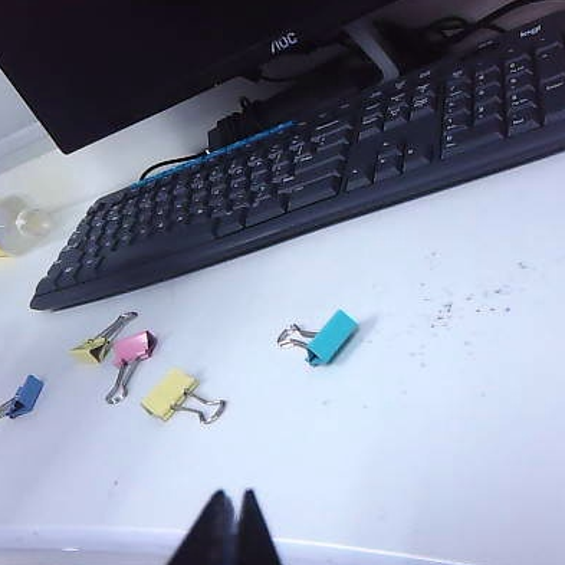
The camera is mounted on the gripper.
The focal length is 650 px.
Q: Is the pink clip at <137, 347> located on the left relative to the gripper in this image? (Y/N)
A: Y
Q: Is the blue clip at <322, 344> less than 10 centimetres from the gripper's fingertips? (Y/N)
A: N
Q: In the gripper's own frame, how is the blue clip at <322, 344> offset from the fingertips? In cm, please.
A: right by 1.6 centimetres, then down by 11.5 centimetres, then forward by 17.2 centimetres
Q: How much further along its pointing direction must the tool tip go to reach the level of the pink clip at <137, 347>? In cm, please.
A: 24.4 centimetres
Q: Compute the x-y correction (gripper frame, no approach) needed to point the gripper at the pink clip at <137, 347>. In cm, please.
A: left by 9.6 centimetres, then down by 18.1 centimetres
